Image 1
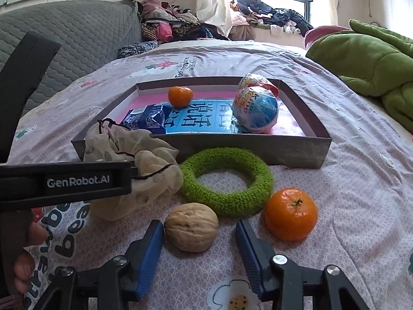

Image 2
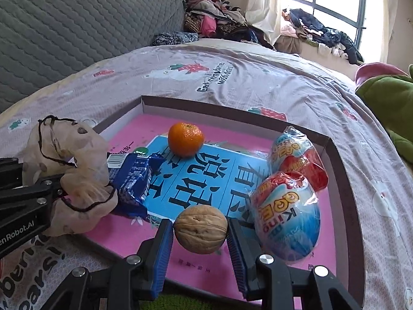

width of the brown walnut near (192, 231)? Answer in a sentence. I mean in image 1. It's about 3.3 cm across.
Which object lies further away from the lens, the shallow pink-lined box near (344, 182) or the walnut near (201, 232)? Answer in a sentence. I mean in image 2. It would be the shallow pink-lined box.
